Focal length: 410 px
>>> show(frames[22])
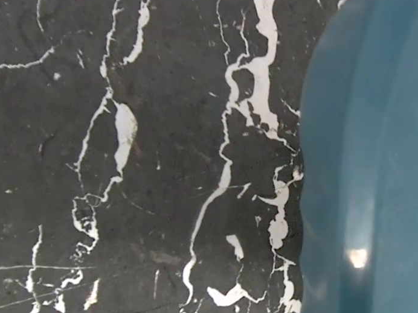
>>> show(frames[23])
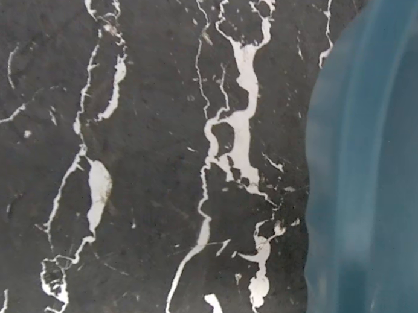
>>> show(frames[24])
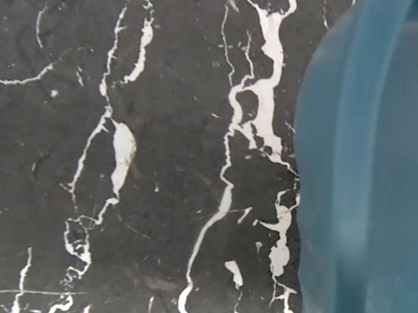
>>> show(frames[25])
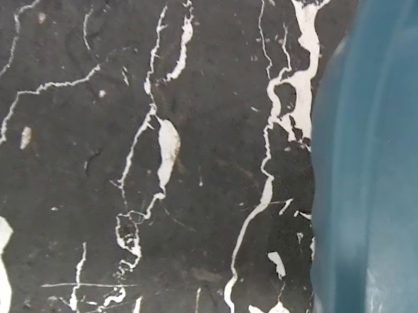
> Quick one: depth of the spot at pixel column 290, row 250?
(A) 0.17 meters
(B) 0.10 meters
A
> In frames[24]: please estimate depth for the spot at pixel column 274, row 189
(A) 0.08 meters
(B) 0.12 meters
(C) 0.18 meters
C
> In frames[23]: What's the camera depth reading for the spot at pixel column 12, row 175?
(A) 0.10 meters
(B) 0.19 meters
B
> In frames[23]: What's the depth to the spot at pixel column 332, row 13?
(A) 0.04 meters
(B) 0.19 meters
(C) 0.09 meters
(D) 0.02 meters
B
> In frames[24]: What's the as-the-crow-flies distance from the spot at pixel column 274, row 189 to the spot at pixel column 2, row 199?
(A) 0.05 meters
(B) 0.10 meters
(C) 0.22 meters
B
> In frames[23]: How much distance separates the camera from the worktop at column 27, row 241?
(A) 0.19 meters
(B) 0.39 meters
A
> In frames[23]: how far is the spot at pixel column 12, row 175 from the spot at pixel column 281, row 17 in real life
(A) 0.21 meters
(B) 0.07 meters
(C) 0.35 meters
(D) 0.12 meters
D
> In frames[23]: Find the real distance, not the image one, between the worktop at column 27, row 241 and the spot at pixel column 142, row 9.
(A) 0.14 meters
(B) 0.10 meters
B
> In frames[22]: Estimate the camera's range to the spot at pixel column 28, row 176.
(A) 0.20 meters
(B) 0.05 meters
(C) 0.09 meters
A
